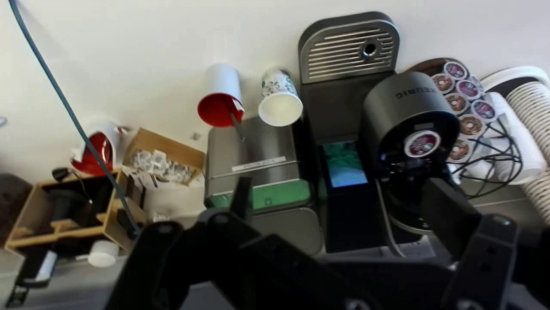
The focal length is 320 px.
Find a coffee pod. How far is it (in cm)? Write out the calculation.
Pixel: (461, 101)
Edges: (452, 92), (464, 112)
Size in the image = sqrt((464 - 452)^2 + (112 - 92)^2) = 23 px
True size ≈ 4.7 cm
Distance from the camera = focal length * true size / size in the image = 320 * 4.7 / 23 = 65.4 cm
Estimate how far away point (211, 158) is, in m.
0.722
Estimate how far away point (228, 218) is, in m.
0.114
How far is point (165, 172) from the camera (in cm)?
80.6
